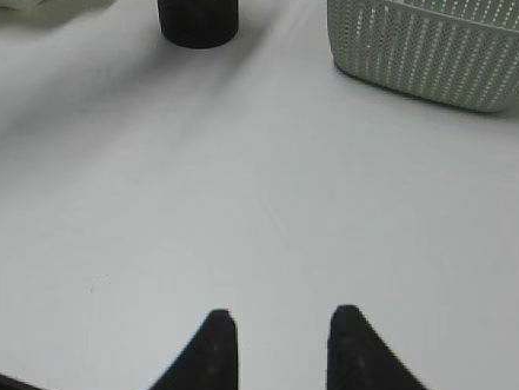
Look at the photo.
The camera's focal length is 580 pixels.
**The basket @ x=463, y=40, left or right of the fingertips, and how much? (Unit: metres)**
0.147 right

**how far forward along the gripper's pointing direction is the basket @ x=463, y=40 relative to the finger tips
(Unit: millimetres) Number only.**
383

